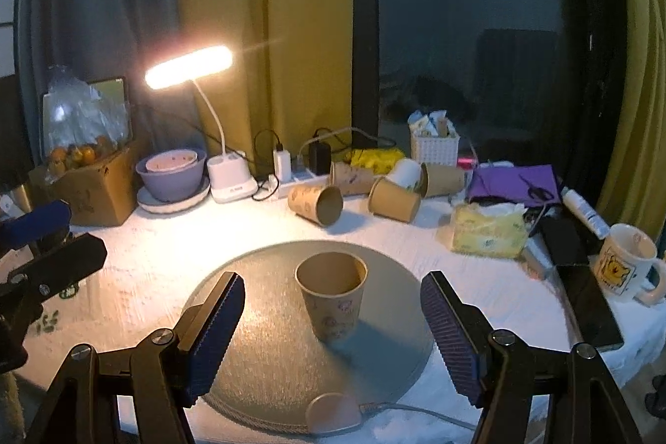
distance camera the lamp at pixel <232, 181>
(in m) Its depth is about 0.645 metres.
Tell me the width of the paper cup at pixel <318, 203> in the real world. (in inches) Looks like 2.4 inches.
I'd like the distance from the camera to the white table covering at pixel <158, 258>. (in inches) It's 17.3 inches away.
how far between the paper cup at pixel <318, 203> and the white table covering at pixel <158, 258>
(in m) Somewhere around 0.292 metres.
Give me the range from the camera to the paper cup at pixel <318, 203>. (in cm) Estimated at 52.7 centimetres.
